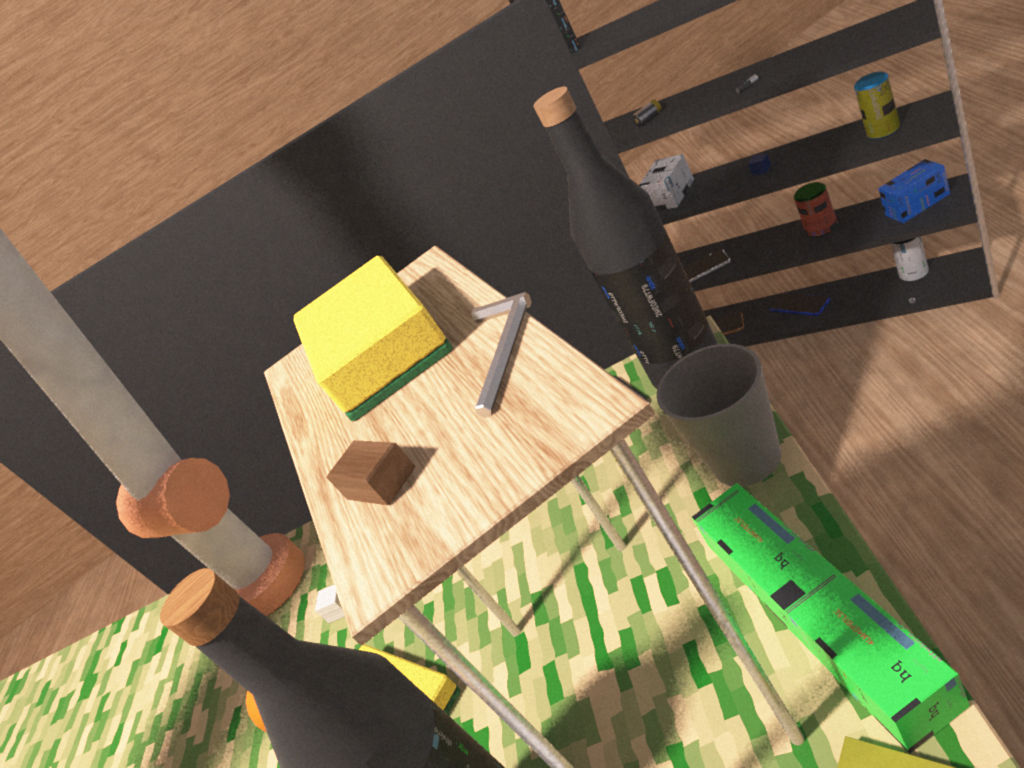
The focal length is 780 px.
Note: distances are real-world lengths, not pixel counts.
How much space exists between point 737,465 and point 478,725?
283 mm

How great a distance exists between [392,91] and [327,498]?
0.754m

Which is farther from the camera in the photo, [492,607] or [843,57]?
[843,57]

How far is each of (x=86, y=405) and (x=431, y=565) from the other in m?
0.548

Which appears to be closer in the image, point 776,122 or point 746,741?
point 746,741

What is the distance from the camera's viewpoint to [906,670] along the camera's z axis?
43.7 centimetres

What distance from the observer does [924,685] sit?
1.399 feet

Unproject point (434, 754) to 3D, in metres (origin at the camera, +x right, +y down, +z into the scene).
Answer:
(-0.041, 0.198, 0.418)

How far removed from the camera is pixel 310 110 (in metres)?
2.702

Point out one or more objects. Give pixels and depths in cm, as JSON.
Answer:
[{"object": "bottle", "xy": [625, 246], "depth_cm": 66.5}, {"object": "cup", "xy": [733, 430], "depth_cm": 58.8}]

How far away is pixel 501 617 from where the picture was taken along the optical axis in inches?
24.70

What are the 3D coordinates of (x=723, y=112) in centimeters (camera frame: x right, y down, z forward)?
(44.5, -57.2, 164.9)

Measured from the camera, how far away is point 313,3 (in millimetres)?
2585

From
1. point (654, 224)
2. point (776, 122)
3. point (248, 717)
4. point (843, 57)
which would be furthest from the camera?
point (776, 122)

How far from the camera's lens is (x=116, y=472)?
73.9cm

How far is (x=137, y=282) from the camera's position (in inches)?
42.51

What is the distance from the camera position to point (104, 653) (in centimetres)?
93.1

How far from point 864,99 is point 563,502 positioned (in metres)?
1.313
